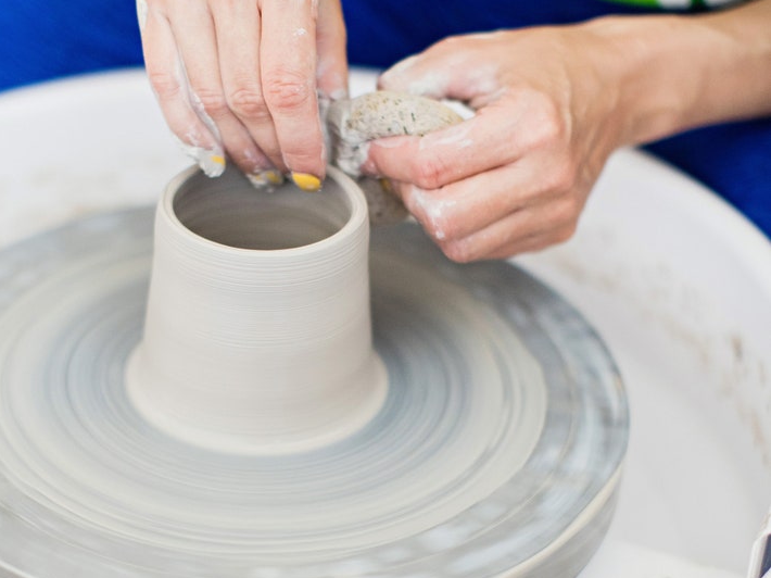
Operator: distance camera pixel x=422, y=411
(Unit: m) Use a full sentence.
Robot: From where the picture was taken, pixel x=422, y=411 is about 0.830 m away.
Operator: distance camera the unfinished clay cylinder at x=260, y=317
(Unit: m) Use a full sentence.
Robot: From where the picture was taken, the unfinished clay cylinder at x=260, y=317 is about 0.775 m away.
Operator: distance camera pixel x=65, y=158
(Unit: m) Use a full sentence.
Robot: From where the picture was taken, pixel x=65, y=158 is about 1.022 m away.
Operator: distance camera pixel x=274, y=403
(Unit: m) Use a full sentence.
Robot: From where the picture was taken, pixel x=274, y=403 is about 0.796 m away.
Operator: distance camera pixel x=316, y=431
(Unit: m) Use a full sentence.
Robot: From where the picture was taken, pixel x=316, y=431 is about 0.809 m away.
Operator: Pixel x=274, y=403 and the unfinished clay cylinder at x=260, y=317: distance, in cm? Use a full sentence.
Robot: In the real scene, pixel x=274, y=403 and the unfinished clay cylinder at x=260, y=317 are separated by 4.0 cm, point to point.
